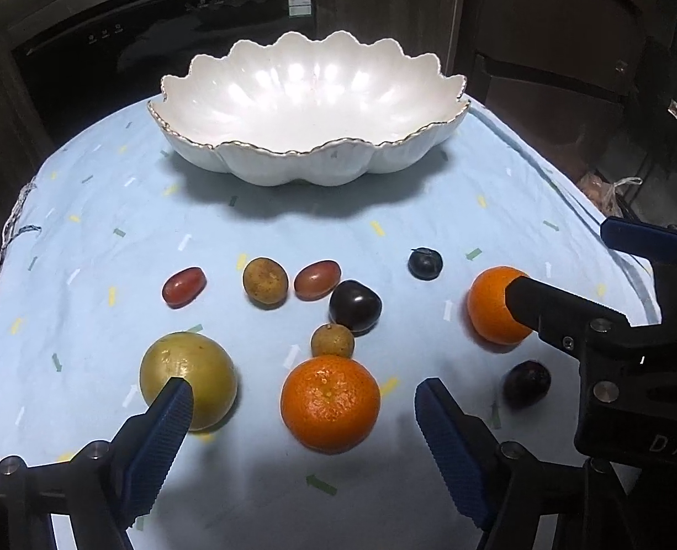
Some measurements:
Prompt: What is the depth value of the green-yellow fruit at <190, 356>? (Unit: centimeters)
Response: ~13.4 cm

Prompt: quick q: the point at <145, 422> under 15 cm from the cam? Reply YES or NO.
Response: YES

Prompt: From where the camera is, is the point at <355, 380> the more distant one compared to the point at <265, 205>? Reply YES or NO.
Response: NO

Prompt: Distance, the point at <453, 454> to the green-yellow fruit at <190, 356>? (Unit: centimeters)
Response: ~11.1 cm

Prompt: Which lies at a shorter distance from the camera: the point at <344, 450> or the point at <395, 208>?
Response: the point at <344, 450>

